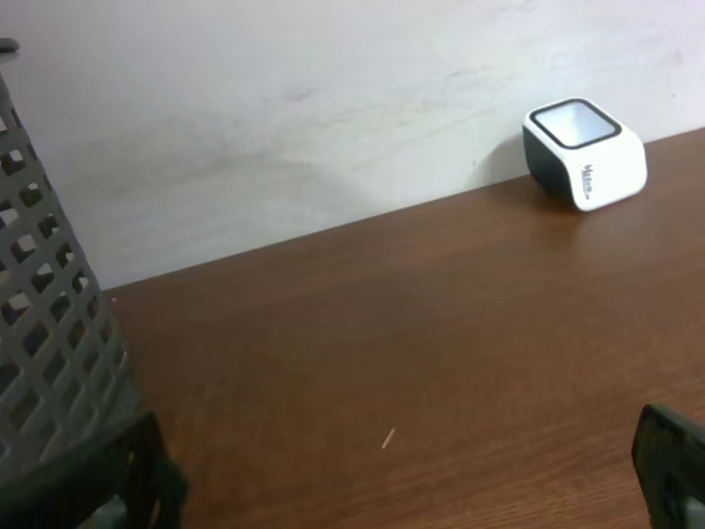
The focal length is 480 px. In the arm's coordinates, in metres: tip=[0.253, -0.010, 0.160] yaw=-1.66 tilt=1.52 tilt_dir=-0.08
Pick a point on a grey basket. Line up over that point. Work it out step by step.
Grey basket: pixel (27, 343)
Where the gripper would land: below the image
Gap right in the image ≈ -0.247 m
Gap up in the image ≈ 0.162 m
Image right, in the arm's axes = (cos(yaw), sin(yaw)) = (cos(-1.66), sin(-1.66)) = (-0.089, -0.996)
Image up, in the arm's axes = (-sin(yaw), cos(yaw)) = (0.996, -0.089)
Move = gap right × image right + gap up × image up = -0.247 × (-0.089, -0.996) + 0.162 × (0.996, -0.089) = (0.183, 0.232) m
Goal = tip + move = (0.253, -0.010) + (0.183, 0.232) = (0.436, 0.222) m
Distance to move = √(0.183² + 0.232²) = 0.295 m
Lined up before moving (within 0.02 m)? 0.295 ≥ 0.02, so no
